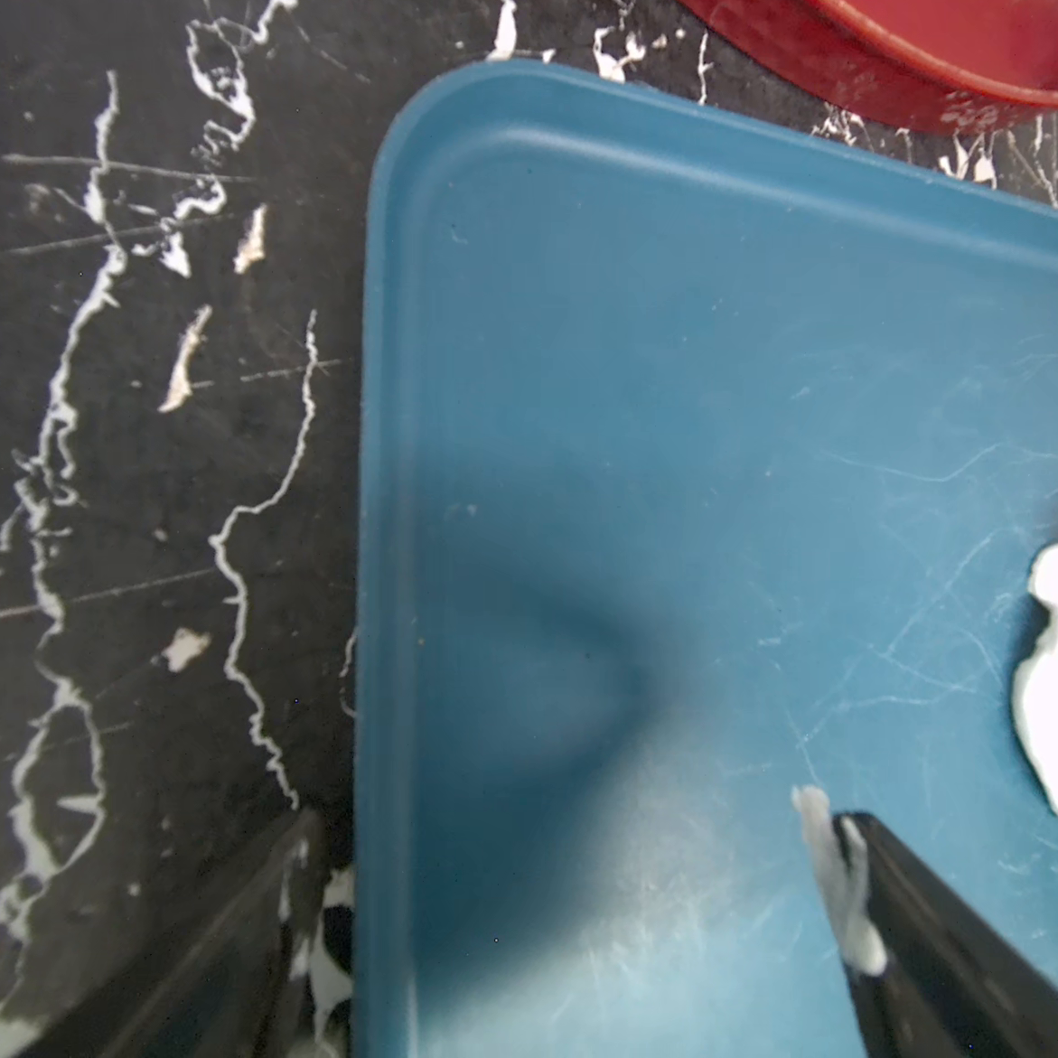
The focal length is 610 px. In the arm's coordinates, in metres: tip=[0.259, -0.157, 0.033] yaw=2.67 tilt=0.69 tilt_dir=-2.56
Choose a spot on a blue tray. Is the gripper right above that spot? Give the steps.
Blue tray: pixel (758, 378)
Going straight down, the gripper lands at: (540, 802)
Error right in the image ≈ 0.052 m
Error up in the image ≈ 0.083 m
Image right, in the arm's axes = (cos(yaw), sin(yaw)) = (cos(2.67), sin(2.67)) = (-0.891, 0.454)
Image up, in the arm's axes = (-sin(yaw), cos(yaw)) = (-0.454, -0.891)
Move = error right × image right + error up × image up = 0.052 × (-0.891, 0.454) + 0.083 × (-0.454, -0.891) = (-0.084, -0.050) m
New position = tip + move = (0.259, -0.157) + (-0.084, -0.050) = (0.175, -0.207) m
Length of the move = √((-0.084)² + (-0.050)²) = 0.098 m
Lined up (within 0.02 m)? 0.098 ≥ 0.02, so no
